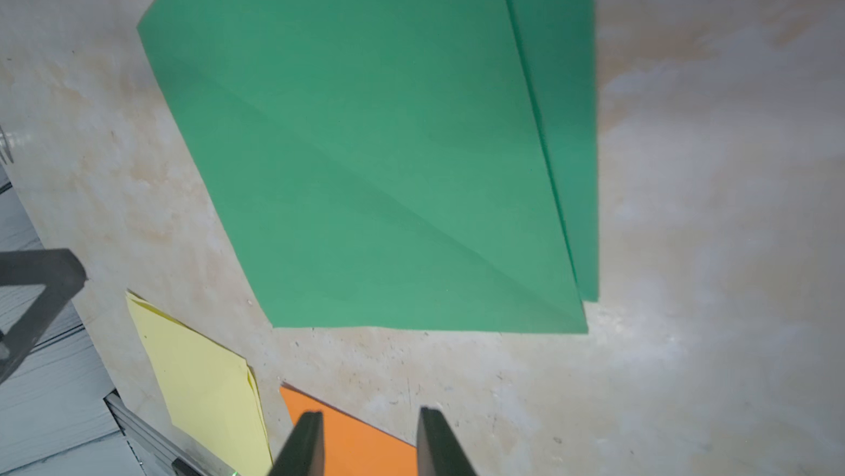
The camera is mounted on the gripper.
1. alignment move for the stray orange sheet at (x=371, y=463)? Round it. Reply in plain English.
Lining the jaws up with the stray orange sheet at (x=371, y=463) requires a translation of 0.00m left and 0.18m down.
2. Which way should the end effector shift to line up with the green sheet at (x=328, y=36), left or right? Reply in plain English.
Aligning the TCP with the green sheet at (x=328, y=36) requires a shift to the left.
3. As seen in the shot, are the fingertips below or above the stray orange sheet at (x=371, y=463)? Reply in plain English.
The fingertips appear above the stray orange sheet at (x=371, y=463) in the shot.
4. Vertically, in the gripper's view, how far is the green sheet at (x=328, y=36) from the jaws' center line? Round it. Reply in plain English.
The TCP, moving up or down in the tool frame to center on the green sheet at (x=328, y=36), needs to go 0.08m up.
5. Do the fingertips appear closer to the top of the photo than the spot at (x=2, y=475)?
Yes.
